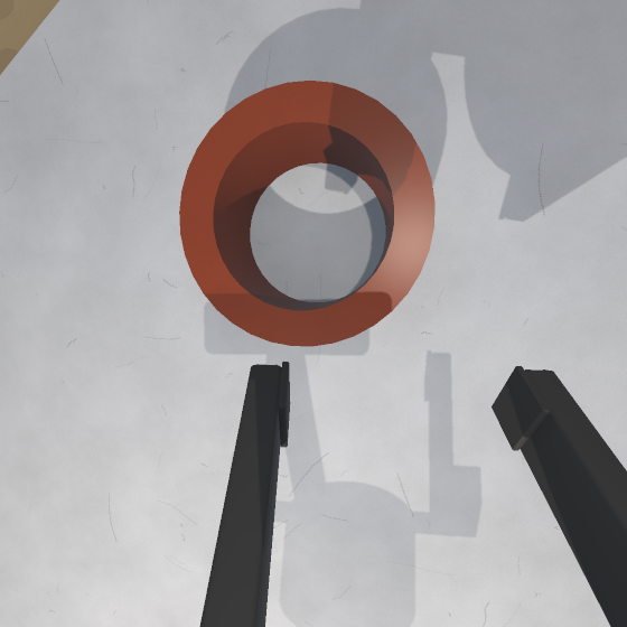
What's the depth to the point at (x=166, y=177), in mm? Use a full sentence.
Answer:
Along the camera's viewing axis, the point at (x=166, y=177) is 193 millimetres out.
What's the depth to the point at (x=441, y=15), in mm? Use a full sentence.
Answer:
Along the camera's viewing axis, the point at (x=441, y=15) is 164 millimetres out.
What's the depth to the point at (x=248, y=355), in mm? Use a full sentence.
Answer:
Along the camera's viewing axis, the point at (x=248, y=355) is 197 millimetres out.
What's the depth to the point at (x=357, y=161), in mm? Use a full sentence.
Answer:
Along the camera's viewing axis, the point at (x=357, y=161) is 156 millimetres out.
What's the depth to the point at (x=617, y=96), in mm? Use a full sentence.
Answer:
Along the camera's viewing axis, the point at (x=617, y=96) is 157 millimetres out.
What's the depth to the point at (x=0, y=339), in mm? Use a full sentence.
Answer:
Along the camera's viewing axis, the point at (x=0, y=339) is 221 millimetres out.
